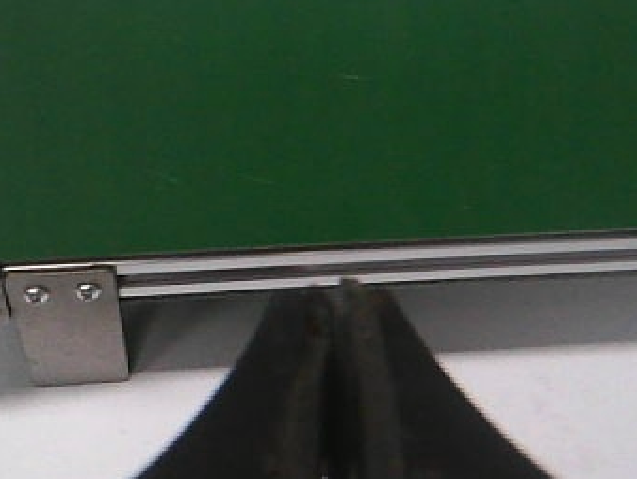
Q: So how far away from us is the spot at pixel 342,97 in this picture?
A: around 342 millimeters
Q: I want to know how far the spot at pixel 528,438 is from the spot at pixel 100,136.
A: around 187 millimeters
Q: Guess how far the spot at pixel 607,398 is from the lens.
A: around 355 millimeters
Q: depth from camera for the spot at pixel 17,93
A: around 334 millimeters
Q: Estimate how far from the lens the spot at pixel 528,438 is.
A: around 344 millimeters
Q: How far is the spot at pixel 626,174 from where the picture was taken?
A: around 327 millimeters
